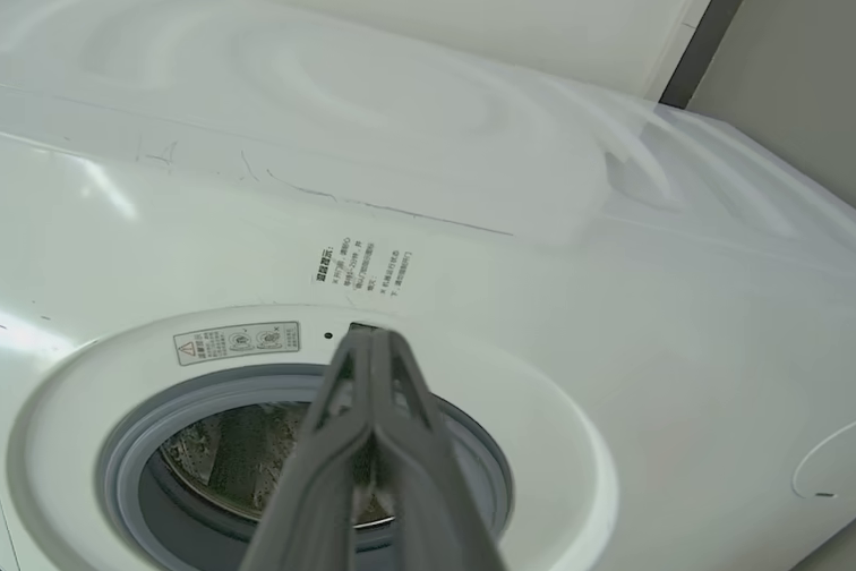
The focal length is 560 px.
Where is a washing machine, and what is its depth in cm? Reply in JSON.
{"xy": [105, 176], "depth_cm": 26.7}
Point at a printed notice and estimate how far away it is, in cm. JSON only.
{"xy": [362, 266], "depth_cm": 29.8}
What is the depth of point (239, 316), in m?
0.341
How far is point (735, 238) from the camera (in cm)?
37.2
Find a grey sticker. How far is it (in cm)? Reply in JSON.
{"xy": [272, 337], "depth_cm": 35.2}
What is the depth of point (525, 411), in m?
0.395
